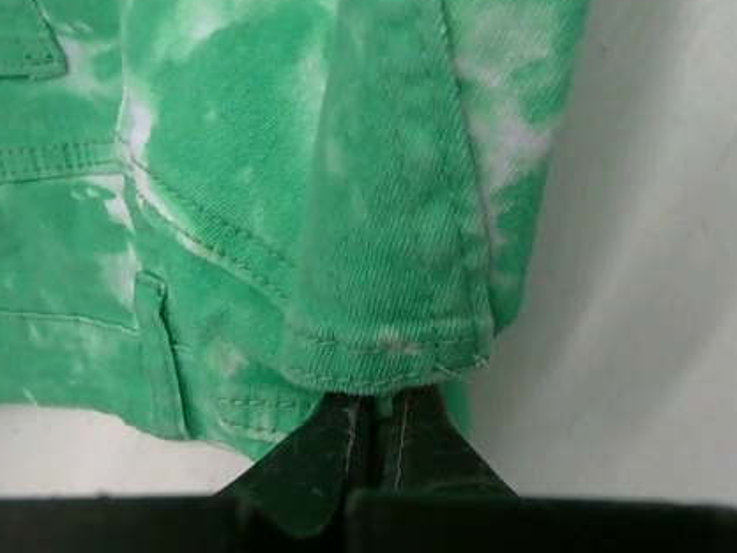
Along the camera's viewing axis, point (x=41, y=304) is 23.0 cm out.
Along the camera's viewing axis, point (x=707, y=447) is 17.7 cm out.
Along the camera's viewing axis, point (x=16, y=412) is 26.1 cm out.
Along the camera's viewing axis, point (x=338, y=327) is 12.1 cm out.
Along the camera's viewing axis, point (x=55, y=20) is 20.0 cm out.
